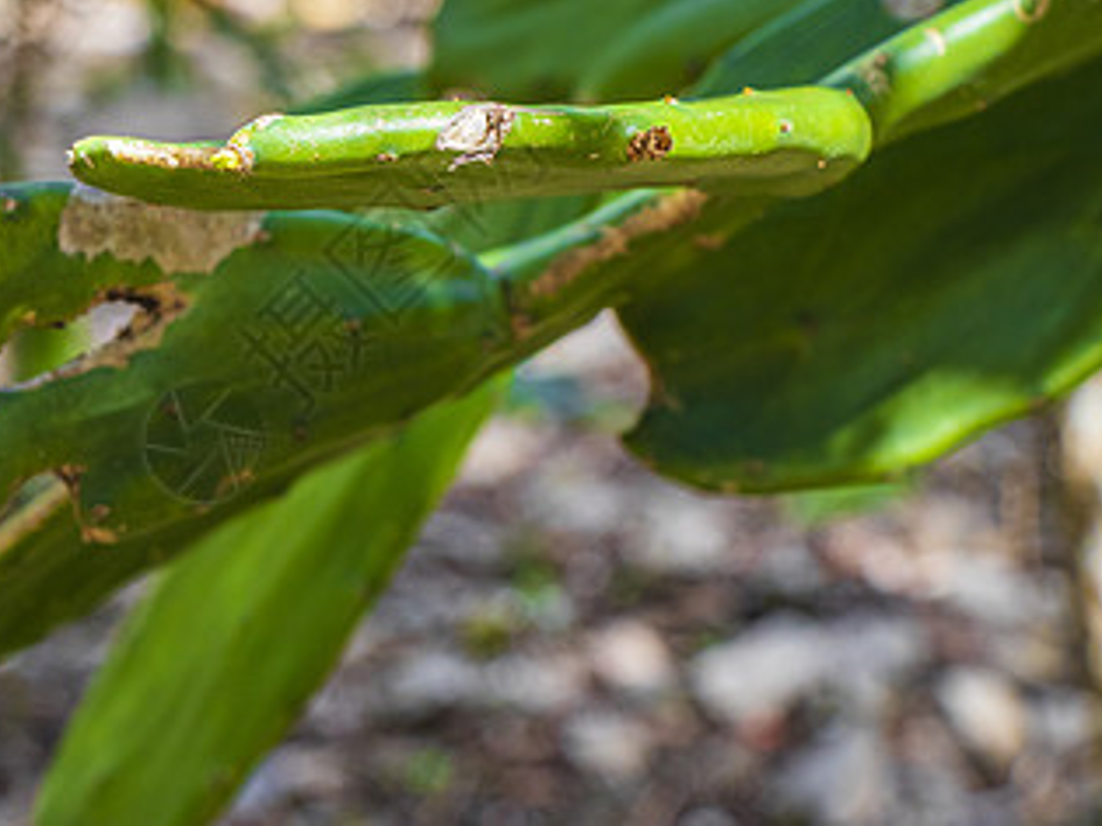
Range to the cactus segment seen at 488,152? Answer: 577 mm.
